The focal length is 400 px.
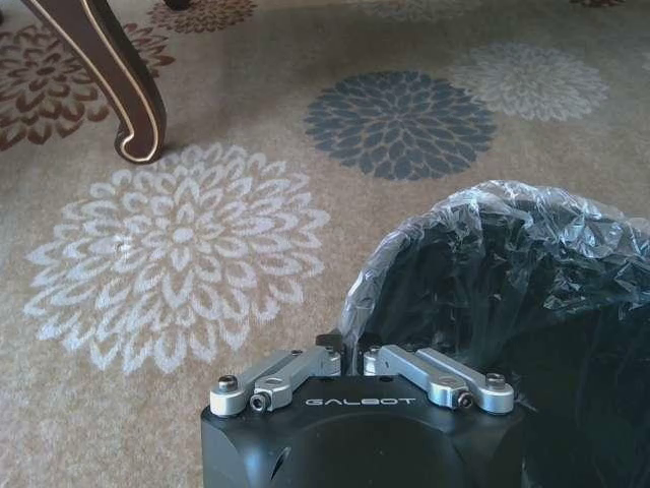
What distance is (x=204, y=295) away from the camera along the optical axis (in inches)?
22.04

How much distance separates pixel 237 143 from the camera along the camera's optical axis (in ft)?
2.523

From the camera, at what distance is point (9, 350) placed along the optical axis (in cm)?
51.2

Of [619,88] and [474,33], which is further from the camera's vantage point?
[474,33]

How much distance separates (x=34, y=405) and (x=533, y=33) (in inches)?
50.71

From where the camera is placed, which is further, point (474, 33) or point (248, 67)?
point (474, 33)

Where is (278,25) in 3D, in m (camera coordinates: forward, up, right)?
(1.085, 0.610, -0.132)

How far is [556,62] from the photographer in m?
0.941

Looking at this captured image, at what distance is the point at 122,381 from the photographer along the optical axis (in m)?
0.485

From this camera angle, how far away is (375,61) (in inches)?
37.62

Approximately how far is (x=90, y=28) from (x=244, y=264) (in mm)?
393

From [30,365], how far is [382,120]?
0.703 meters

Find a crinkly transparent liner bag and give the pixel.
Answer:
[489, 233]

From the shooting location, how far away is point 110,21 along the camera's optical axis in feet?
1.861

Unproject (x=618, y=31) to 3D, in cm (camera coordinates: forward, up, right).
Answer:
(103.5, 56.9, 75.4)

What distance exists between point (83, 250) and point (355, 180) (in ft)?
1.476

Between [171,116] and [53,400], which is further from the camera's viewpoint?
[171,116]

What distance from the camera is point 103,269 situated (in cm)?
59.0
